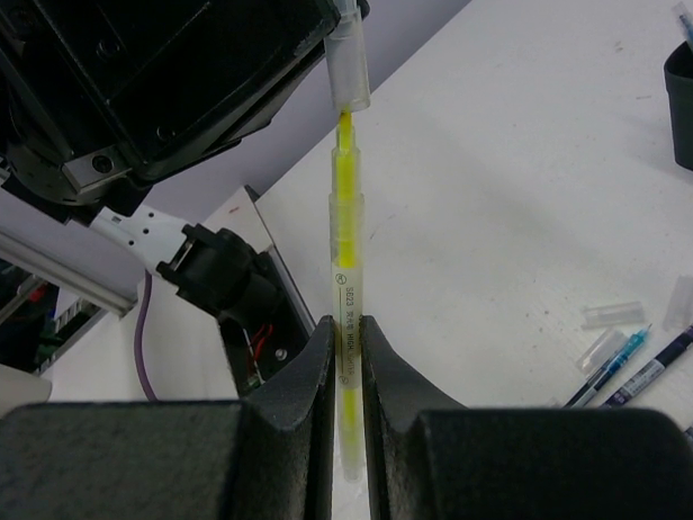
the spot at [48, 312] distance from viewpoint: 145 cm
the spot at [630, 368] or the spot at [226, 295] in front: The spot at [630, 368]
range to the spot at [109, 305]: 78 cm
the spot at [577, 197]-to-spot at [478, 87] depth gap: 17 cm
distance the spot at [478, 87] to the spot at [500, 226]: 24 cm
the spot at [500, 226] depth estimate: 44 cm
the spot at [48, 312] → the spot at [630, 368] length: 165 cm
